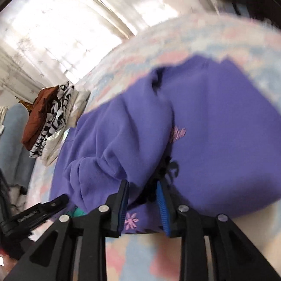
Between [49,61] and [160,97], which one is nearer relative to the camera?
[160,97]

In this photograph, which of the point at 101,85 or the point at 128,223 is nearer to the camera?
the point at 128,223

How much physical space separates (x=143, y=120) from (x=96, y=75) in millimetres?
675

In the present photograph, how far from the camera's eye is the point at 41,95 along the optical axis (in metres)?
0.451

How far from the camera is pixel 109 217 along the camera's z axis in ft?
0.238

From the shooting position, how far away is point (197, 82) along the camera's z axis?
185 millimetres

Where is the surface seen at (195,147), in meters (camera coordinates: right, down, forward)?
(0.060, 0.008, 0.137)

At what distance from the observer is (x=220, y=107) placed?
0.476 ft

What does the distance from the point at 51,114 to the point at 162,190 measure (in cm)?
44.8

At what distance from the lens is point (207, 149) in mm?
130

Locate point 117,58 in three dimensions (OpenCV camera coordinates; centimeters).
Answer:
(-13.2, -46.5, 64.5)

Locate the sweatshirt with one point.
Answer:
(239, 134)

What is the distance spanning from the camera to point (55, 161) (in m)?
0.460

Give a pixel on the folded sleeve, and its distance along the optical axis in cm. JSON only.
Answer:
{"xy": [125, 138], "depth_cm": 15.6}

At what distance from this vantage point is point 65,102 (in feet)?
1.421

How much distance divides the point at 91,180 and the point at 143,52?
1.706 feet

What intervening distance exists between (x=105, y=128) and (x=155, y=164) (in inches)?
4.17

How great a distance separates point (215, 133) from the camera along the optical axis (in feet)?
0.439

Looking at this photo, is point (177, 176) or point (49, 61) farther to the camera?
point (49, 61)
